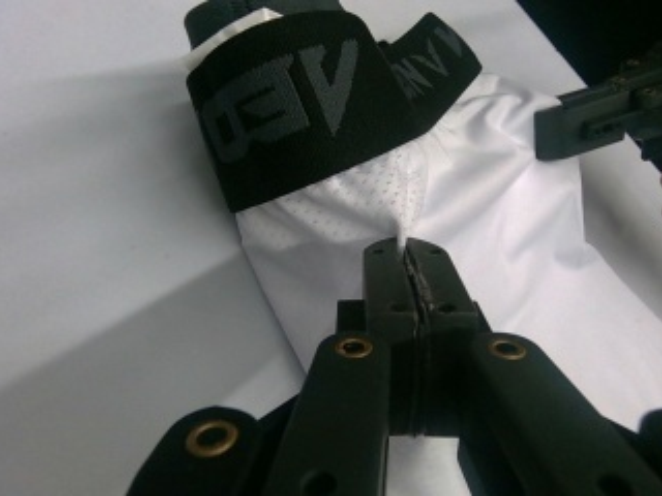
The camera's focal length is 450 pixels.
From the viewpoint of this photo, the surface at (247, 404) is 114 millimetres away.
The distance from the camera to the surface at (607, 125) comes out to 191 millimetres.
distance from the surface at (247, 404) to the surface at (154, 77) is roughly 109 millimetres
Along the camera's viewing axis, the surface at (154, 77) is 151 millimetres out.
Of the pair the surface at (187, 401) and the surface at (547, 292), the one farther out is the surface at (547, 292).
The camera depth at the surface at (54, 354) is 100 millimetres.
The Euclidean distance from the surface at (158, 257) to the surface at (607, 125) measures 192 millimetres.
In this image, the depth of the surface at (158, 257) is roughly 120 millimetres.
